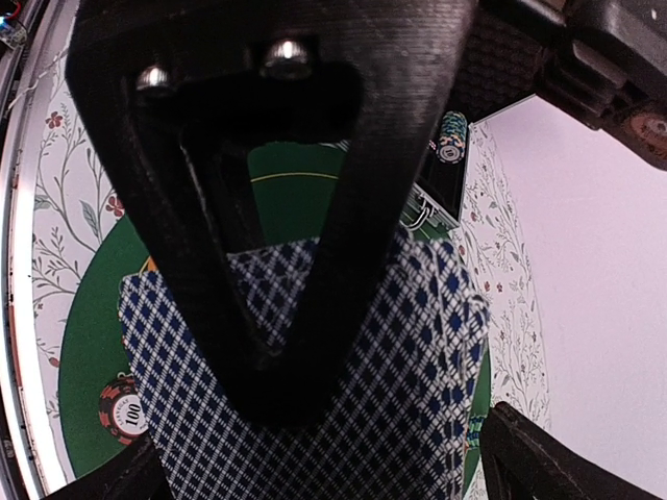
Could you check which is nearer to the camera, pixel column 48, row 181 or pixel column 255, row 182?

That's pixel column 48, row 181.

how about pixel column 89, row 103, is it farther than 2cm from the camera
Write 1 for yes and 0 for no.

1

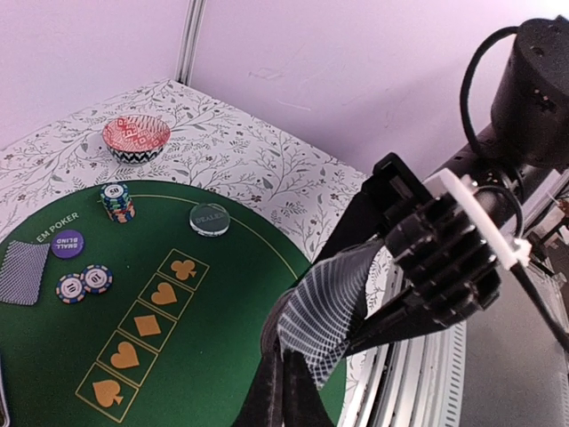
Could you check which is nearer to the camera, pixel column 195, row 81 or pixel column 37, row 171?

That's pixel column 37, row 171.

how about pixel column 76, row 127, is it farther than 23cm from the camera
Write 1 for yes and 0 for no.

1

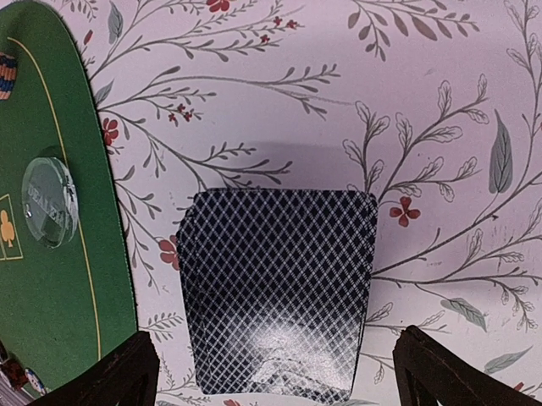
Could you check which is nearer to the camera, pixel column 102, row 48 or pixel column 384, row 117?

That's pixel column 384, row 117.

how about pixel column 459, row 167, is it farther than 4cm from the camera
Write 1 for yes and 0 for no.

1

